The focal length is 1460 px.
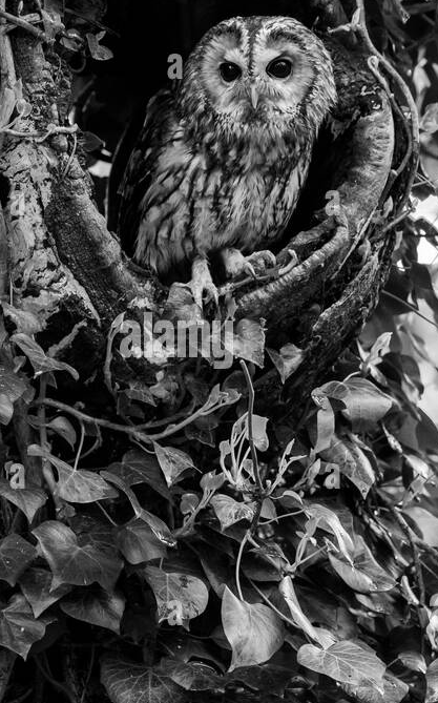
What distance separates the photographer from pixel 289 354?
224 centimetres

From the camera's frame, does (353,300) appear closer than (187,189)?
Yes

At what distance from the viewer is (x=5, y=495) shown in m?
2.01

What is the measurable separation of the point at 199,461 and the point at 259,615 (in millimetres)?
308

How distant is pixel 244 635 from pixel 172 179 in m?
1.08

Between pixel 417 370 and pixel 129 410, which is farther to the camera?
pixel 417 370

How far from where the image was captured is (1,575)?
6.61 feet

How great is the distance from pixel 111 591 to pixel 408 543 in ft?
2.06

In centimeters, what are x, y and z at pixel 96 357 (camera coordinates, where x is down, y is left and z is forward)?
(1, 18, 220)

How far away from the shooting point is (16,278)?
215cm

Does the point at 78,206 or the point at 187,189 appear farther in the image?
the point at 187,189

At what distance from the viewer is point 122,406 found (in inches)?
87.1

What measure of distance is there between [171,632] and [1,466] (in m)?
0.36

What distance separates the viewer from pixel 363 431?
2461mm

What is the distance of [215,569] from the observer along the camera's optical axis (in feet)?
7.03

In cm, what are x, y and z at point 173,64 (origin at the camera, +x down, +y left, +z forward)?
(-56, 9, 289)

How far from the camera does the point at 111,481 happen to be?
210 cm

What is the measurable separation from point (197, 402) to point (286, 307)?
201 millimetres

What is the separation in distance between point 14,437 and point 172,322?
0.29 m

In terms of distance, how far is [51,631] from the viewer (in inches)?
82.6

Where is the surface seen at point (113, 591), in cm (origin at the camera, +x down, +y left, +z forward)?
(34, 15, 207)
